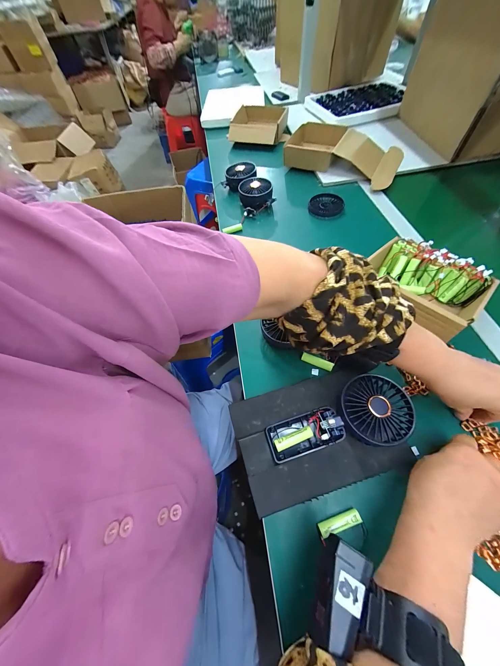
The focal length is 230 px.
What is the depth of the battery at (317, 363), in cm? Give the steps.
Edge pixels: (301, 354), (332, 368)
Real size ≈ 5.5 cm
Apparent size = √((332 − 301)² + (368 − 354)²) = 34 px
Distance = focal length × real size ÷ apparent size = 230 × 5.5 ÷ 34 = 37.2 cm
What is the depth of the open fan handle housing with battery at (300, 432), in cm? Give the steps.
Edge pixels: (269, 447), (342, 420)
Real size ≈ 10.0 cm
Apparent size = √((342 − 269)² + (447 − 420)²) = 78 px
Distance = focal length × real size ÷ apparent size = 230 × 10.0 ÷ 78 = 29.5 cm
